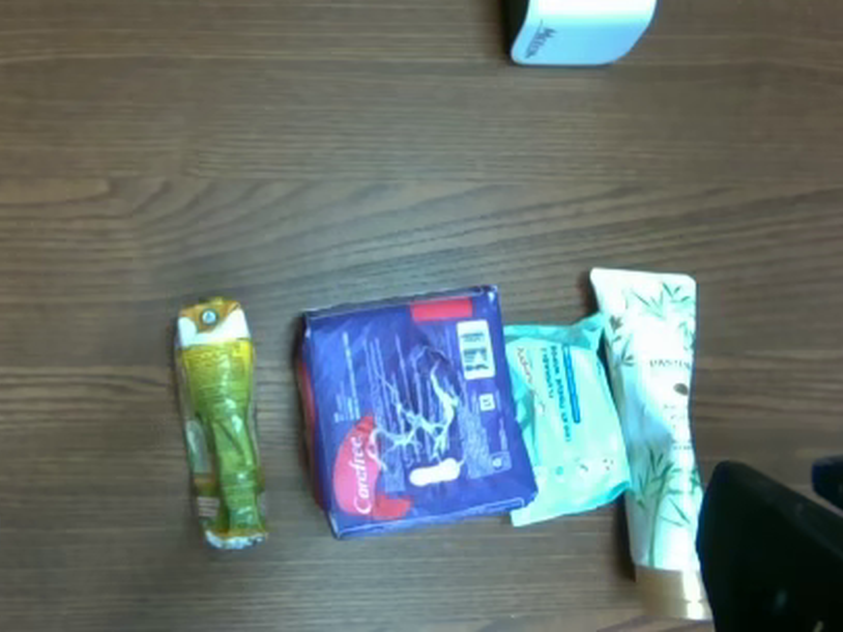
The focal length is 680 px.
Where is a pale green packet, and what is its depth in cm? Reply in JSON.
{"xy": [560, 380], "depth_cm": 42.1}
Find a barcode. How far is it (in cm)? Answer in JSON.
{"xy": [471, 330], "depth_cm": 39.6}
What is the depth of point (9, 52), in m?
0.46
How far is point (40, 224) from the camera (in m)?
0.44
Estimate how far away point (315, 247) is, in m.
0.46
